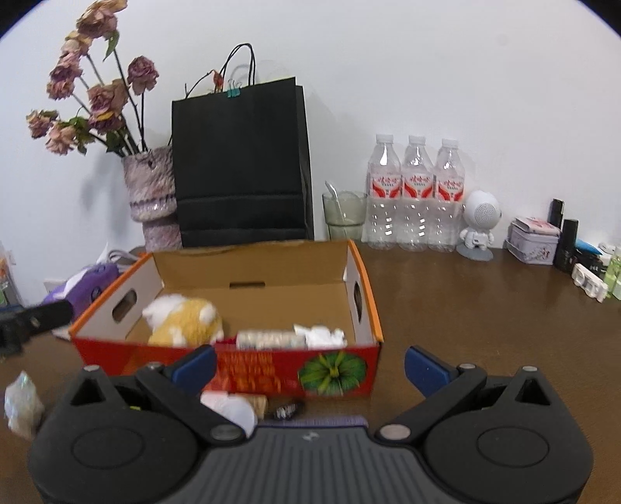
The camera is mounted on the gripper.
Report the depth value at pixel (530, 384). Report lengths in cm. Pixel (530, 384) sits about 6.9 cm away.
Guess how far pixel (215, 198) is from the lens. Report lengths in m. I'd estimate 0.491 m.
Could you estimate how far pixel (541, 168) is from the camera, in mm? It's roughly 456 mm from the lens.
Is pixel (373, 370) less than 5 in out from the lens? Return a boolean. False
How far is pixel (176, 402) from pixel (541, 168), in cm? About 72.5 cm.
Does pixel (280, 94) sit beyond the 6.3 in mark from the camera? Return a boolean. True
